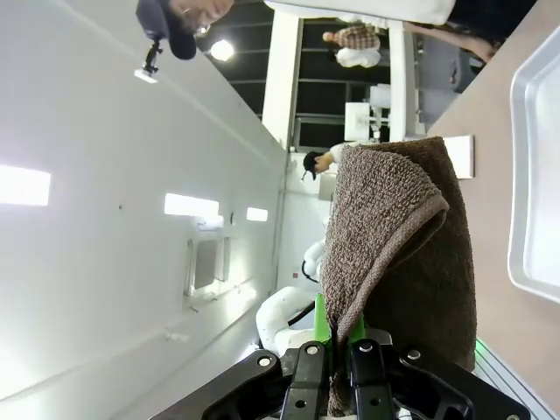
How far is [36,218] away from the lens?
1347 mm

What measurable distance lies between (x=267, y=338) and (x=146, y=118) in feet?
6.204

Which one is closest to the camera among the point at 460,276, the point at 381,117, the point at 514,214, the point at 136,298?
the point at 460,276

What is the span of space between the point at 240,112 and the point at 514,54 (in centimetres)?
387.4

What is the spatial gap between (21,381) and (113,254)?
106.9cm

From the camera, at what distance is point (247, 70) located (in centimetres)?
610.1

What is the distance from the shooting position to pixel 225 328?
3.826m

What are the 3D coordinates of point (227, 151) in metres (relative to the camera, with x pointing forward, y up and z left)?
(3.734, 0.808, 0.564)

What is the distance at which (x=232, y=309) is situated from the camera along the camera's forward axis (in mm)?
4073

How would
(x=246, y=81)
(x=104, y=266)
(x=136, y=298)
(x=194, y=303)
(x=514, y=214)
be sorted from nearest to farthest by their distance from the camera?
(x=514, y=214) < (x=104, y=266) < (x=136, y=298) < (x=194, y=303) < (x=246, y=81)

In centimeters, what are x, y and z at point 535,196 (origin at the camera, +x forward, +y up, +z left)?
(38.0, 3.6, -40.7)

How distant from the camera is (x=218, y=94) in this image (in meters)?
3.340

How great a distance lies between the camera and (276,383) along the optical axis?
0.311ft

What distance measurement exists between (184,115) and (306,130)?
13.341ft

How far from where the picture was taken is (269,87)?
20.041 feet

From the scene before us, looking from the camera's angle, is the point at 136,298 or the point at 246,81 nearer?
the point at 136,298

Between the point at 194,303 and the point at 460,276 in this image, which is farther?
the point at 194,303

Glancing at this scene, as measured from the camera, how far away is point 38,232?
1.360 metres

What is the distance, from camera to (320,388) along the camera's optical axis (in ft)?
0.277

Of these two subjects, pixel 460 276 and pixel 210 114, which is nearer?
pixel 460 276

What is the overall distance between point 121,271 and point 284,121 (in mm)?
4874

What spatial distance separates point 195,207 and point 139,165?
0.944 m

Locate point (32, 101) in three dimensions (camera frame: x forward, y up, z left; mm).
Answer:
(1227, 609, 1247)
